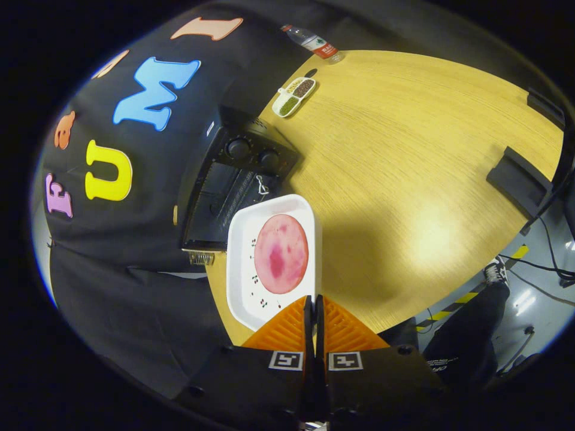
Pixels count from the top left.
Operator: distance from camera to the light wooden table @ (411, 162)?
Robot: 21.5 centimetres
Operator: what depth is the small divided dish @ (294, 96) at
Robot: 47.6 centimetres
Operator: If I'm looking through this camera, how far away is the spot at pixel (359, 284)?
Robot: 23.9 centimetres
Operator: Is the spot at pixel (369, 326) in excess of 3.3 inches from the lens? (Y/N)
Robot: Y
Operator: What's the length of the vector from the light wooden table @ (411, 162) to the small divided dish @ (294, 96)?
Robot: 44.9 centimetres
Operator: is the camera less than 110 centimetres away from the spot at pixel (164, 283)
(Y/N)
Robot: Y
